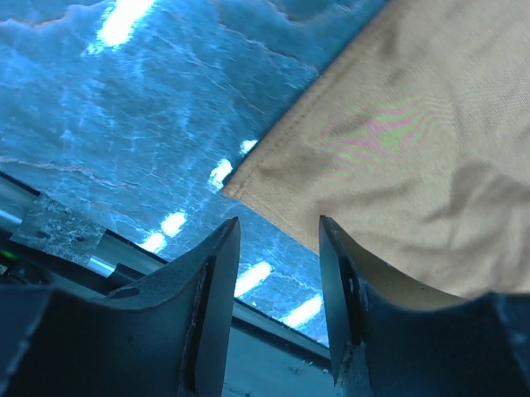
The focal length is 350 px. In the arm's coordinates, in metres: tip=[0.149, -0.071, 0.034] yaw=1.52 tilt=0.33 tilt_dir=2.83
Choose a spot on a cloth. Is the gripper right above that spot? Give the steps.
Cloth: pixel (424, 142)
Going straight down, the gripper lands at: (272, 189)
Offset right in the picture ≈ 0.072 m
Offset up in the picture ≈ 0.023 m
Picture right, in the arm's axes = (cos(yaw), sin(yaw)) = (cos(1.52), sin(1.52)) = (0.051, 0.999)
Picture up, in the arm's axes = (-sin(yaw), cos(yaw)) = (-0.999, 0.051)
Move = offset right × picture right + offset up × picture up = 0.072 × (0.051, 0.999) + 0.023 × (-0.999, 0.051) = (-0.019, 0.073) m
Goal = tip + move = (0.149, -0.071) + (-0.019, 0.073) = (0.130, 0.002) m
Distance to move = √((-0.019)² + 0.073²) = 0.075 m
Lined up (within 0.02 m)? 0.075 ≥ 0.02, so no
